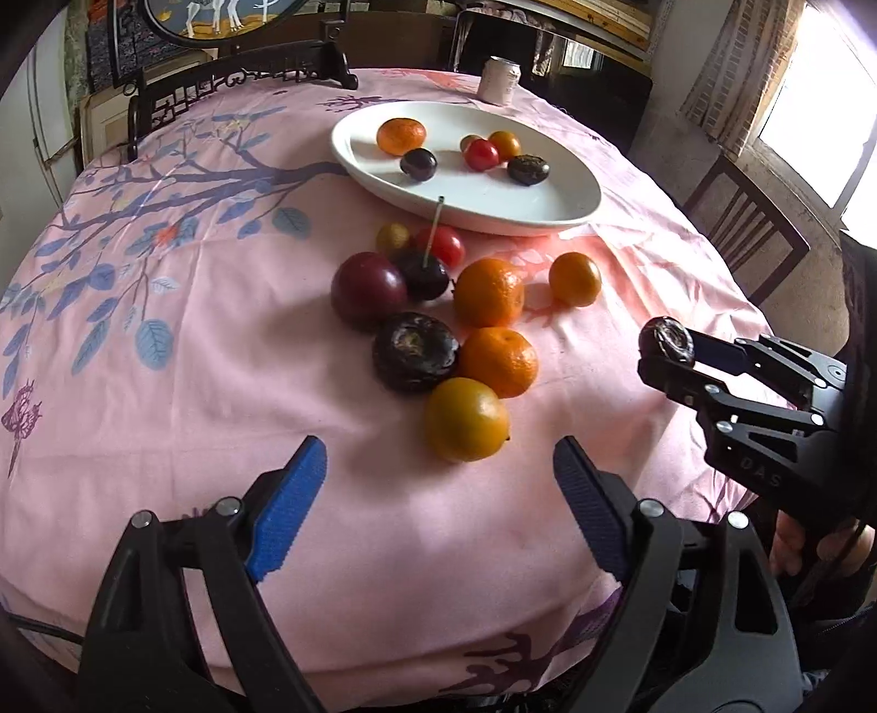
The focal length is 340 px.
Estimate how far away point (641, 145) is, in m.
1.24
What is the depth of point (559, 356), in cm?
19.4
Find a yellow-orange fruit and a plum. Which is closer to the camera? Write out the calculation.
Yellow-orange fruit: pixel (466, 419), depth ≈ 12.8 cm
Plum: pixel (367, 288), depth ≈ 15.7 cm
Compare the depths: 12.8 < 15.7
Answer: yellow-orange fruit
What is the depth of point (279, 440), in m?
0.14
